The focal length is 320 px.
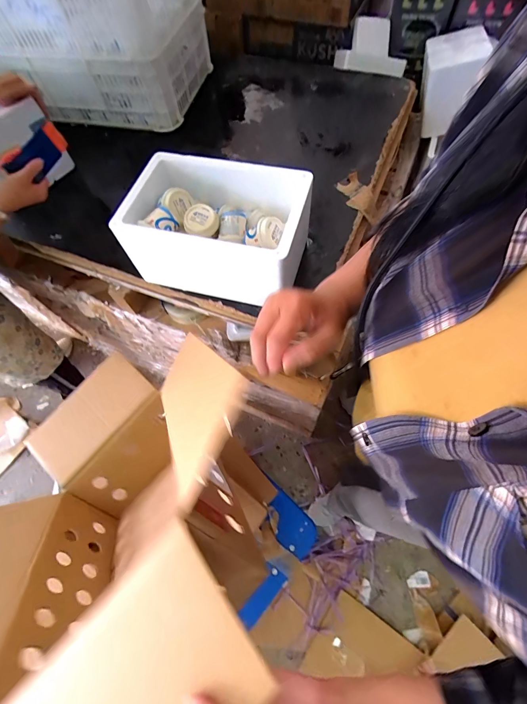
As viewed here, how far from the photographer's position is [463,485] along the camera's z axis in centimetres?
21.1

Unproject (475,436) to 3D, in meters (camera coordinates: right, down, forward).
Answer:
(0.138, 0.055, 0.205)

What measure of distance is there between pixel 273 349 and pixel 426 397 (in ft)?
0.471

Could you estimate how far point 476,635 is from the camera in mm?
948

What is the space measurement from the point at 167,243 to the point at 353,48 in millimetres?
1062

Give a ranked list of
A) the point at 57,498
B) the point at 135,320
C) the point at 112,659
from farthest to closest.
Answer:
1. the point at 135,320
2. the point at 57,498
3. the point at 112,659

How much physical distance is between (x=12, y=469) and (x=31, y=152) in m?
1.260

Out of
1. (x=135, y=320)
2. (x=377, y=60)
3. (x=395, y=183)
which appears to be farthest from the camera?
(x=377, y=60)

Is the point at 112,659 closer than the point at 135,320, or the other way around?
the point at 112,659

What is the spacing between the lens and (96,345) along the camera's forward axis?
1365mm

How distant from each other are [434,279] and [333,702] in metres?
0.342

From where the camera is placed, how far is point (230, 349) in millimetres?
774

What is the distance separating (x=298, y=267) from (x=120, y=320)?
0.547 meters

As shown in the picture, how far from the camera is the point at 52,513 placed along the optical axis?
2.133ft

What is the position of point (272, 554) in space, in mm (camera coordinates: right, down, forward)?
(25, 573, 893)

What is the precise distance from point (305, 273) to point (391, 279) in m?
0.434

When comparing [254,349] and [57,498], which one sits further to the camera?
[57,498]

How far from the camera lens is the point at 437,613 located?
1042mm

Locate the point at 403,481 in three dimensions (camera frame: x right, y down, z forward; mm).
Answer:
(114, 106, 257)

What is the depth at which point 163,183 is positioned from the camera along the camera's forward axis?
0.644 metres

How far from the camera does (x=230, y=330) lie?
2.526 ft

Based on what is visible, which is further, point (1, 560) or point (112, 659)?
point (1, 560)

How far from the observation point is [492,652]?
0.909m
